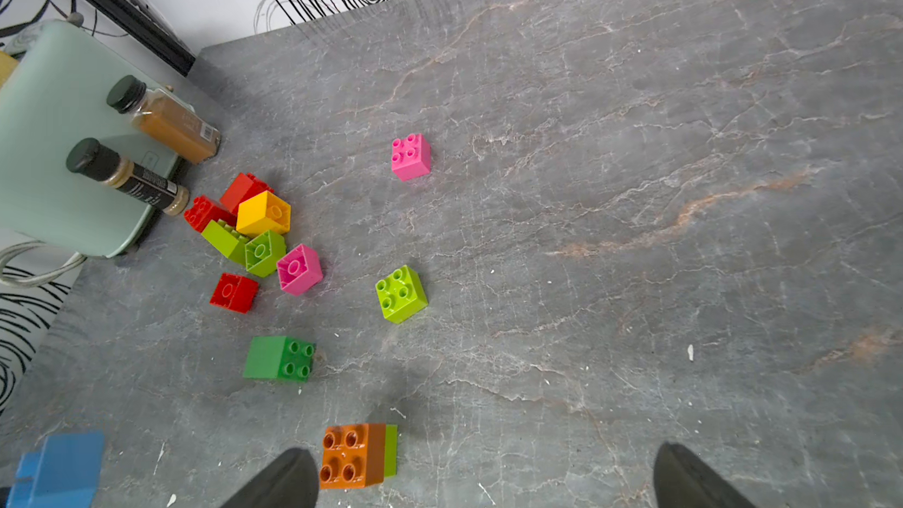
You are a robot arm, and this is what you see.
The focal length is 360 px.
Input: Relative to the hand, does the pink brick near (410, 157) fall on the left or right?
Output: Hmm, left.
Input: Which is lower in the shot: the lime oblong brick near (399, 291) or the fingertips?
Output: The fingertips are lower in the shot.
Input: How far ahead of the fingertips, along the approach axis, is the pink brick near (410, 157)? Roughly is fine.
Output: Estimated 11 in.
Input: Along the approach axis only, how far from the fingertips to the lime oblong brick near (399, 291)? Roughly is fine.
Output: 7 in in the pointing direction.
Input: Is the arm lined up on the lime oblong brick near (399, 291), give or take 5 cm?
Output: No
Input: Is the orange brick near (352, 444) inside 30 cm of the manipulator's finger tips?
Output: Yes
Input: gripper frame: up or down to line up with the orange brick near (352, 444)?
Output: You'd move down.
